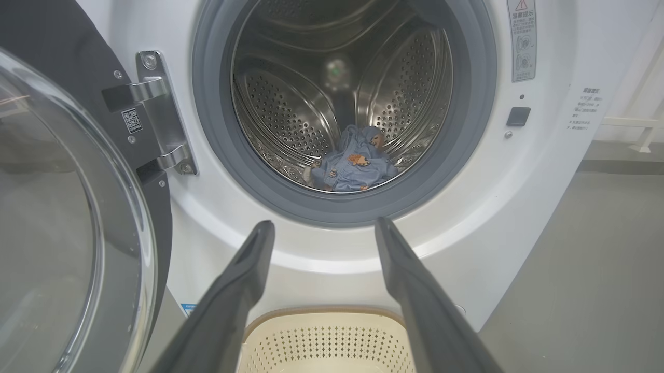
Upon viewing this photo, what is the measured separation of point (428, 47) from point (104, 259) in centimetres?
64.1

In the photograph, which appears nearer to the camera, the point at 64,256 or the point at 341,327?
the point at 64,256

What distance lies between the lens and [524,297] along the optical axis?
0.582 metres

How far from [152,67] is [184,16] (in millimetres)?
60

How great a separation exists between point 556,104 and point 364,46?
1.258 feet

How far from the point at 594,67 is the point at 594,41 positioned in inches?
1.03

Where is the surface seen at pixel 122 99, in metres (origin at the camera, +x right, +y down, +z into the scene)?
(-0.184, -0.070, 0.218)

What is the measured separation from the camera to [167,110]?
0.269 meters

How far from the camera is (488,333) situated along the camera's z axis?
1.680 feet

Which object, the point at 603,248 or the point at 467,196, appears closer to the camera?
the point at 467,196

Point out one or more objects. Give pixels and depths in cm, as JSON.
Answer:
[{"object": "washing machine door", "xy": [63, 207], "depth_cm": 19.0}, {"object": "drum", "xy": [338, 100], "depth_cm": 59.9}, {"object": "metal door hinge", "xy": [155, 119], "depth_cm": 25.8}]

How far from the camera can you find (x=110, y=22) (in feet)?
0.707

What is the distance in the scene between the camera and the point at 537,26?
0.777 ft

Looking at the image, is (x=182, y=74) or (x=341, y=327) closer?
(x=182, y=74)

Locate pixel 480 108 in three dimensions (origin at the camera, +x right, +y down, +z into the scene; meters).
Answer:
(0.167, -0.079, 0.278)

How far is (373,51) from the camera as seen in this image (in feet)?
1.794

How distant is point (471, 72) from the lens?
26.0 centimetres

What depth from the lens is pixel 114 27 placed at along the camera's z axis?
22.1cm
